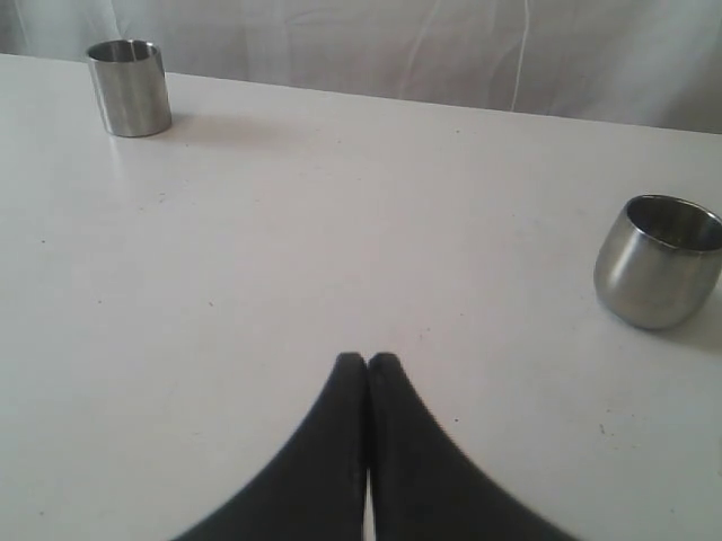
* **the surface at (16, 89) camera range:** 69cm
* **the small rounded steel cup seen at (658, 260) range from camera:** 36cm
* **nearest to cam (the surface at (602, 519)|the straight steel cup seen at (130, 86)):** the surface at (602, 519)
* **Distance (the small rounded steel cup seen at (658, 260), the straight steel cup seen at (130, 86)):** 50cm
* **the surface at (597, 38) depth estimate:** 72cm
